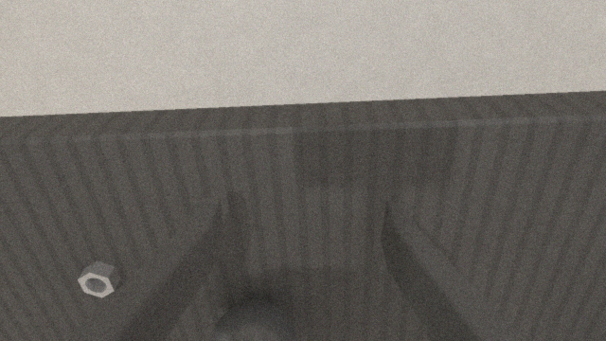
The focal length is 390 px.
range to the surface at (102, 84): 112.2 centimetres
range to the nut at pixel (100, 273): 19.9 centimetres
range to the surface at (569, 26): 102.3 centimetres
range to the surface at (572, 251): 19.6 centimetres
range to the surface at (536, 202): 18.1 centimetres
range to the surface at (158, 191): 18.0 centimetres
